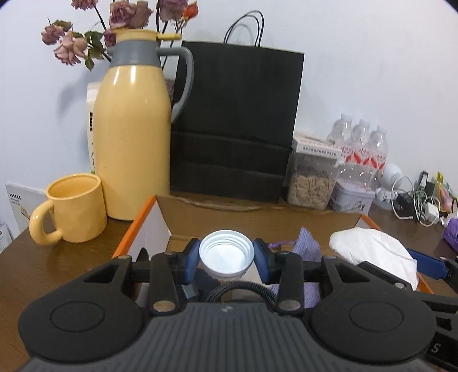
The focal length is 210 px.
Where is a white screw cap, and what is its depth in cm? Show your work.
Location: (226, 255)
Endpoints: (226, 229), (226, 280)
Span in the image = 280 - 229 = 51 px
Physical span ≈ 3.4 cm
Distance from the camera = focal length × physical span / span in the image = 210 × 3.4 / 51 = 14.0 cm
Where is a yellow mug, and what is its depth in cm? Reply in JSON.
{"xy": [71, 209], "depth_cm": 23.8}
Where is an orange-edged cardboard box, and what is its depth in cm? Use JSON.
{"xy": [137, 226], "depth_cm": 21.4}
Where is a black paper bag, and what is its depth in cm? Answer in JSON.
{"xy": [238, 120], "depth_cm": 41.2}
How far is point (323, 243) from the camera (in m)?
0.320
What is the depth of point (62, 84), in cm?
47.3
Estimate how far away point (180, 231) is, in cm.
30.3
